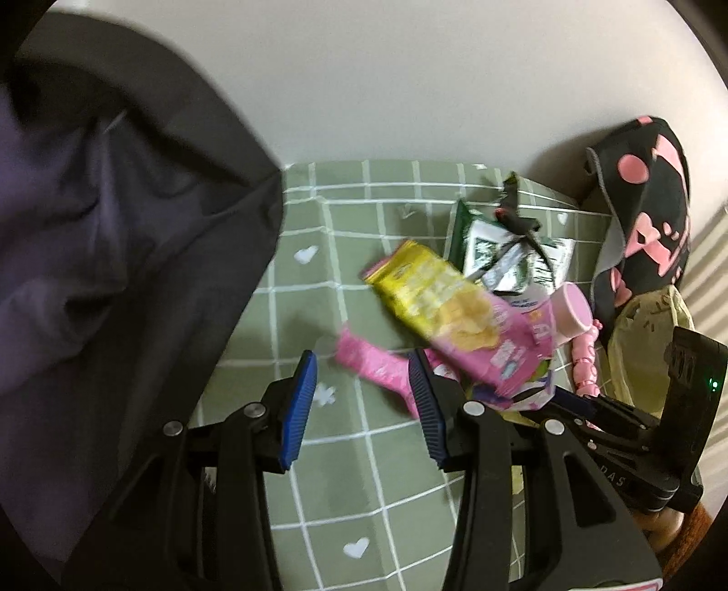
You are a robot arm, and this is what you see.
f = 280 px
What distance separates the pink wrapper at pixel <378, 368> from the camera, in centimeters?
15.2 centimeters
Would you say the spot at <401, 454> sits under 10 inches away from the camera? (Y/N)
Y
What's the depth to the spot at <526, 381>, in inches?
6.0 inches
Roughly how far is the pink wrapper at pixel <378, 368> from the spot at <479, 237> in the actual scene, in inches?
5.2 inches
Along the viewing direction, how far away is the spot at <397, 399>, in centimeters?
17.1 centimeters
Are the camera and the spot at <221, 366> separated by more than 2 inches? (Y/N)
Y
